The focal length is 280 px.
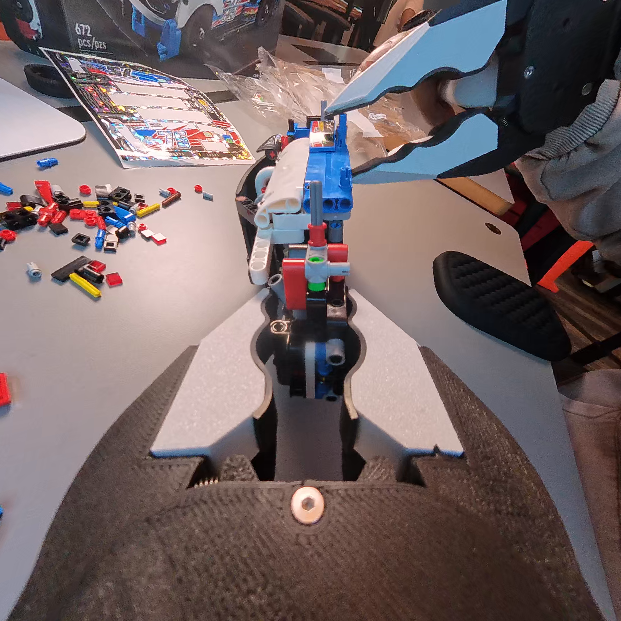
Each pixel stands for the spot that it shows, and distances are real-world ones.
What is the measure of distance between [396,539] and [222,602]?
0.028 metres

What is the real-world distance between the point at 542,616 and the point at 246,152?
433mm

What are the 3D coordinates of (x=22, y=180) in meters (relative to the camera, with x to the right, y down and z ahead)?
(-0.229, -0.103, 0.221)

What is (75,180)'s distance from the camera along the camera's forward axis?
0.789ft

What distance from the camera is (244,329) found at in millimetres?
101

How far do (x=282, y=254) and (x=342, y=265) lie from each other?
59 millimetres

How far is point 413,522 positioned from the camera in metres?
0.047

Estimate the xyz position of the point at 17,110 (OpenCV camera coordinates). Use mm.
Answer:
(-275, -187, 263)

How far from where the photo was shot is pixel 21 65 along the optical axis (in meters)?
0.319

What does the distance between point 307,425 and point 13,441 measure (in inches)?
5.80

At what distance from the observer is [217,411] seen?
2.80 inches

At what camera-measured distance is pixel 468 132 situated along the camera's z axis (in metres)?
0.177

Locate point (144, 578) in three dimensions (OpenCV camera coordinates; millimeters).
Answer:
(-25, 40, 41)

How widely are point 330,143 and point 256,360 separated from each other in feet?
0.475

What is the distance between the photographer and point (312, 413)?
0.187 metres

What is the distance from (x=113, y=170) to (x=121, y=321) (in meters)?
0.179

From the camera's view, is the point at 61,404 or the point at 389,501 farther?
the point at 61,404

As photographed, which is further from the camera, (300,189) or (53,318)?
(53,318)

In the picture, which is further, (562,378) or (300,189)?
(562,378)

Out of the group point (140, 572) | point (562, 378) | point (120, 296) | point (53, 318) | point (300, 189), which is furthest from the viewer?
point (562, 378)

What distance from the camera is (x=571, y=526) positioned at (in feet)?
0.663

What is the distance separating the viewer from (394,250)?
1.184 ft

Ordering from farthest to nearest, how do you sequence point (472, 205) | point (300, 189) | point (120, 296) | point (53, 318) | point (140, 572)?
point (472, 205) > point (120, 296) > point (53, 318) > point (300, 189) > point (140, 572)
